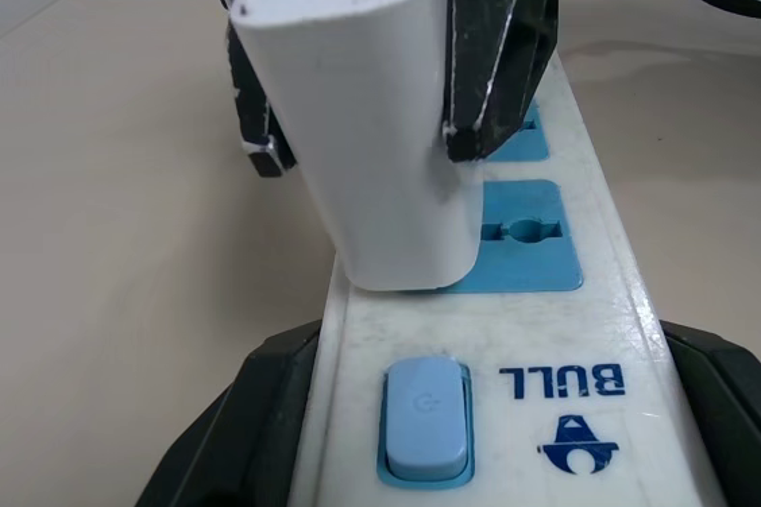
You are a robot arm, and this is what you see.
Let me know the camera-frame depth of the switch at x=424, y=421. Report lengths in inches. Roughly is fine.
Estimated at 3 inches.
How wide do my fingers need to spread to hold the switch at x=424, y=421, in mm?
Somewhere near 11 millimeters.
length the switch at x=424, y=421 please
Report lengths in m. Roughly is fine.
I'd guess 0.02 meters.
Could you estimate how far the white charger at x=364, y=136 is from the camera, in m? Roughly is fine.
About 0.06 meters from the camera.
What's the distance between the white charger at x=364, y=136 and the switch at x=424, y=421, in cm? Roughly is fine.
Looks like 4 centimeters.
